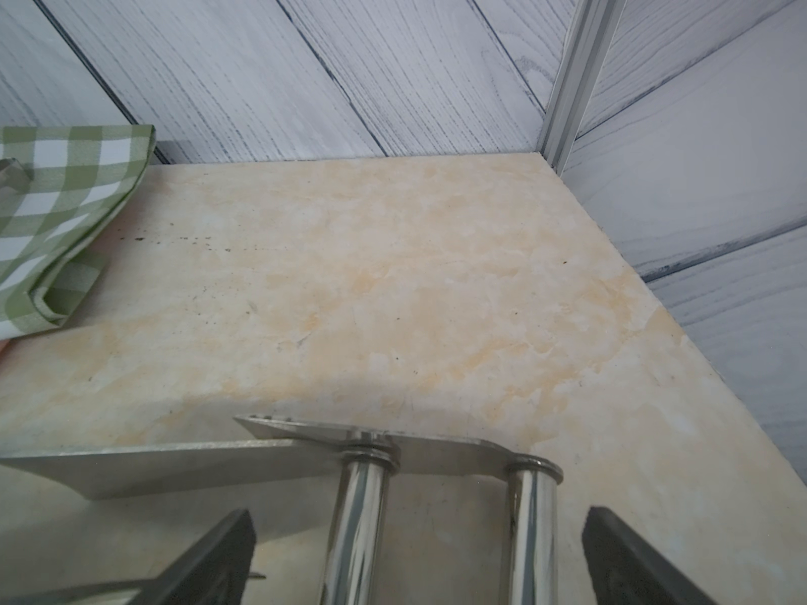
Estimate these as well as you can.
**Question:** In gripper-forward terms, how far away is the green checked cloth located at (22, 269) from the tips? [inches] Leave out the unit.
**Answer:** 4.7

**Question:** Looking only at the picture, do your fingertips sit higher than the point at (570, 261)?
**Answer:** no

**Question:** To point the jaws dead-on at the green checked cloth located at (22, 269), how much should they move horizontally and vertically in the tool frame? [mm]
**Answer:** 230 to the left / 24 up

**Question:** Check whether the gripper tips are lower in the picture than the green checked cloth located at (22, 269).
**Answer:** yes

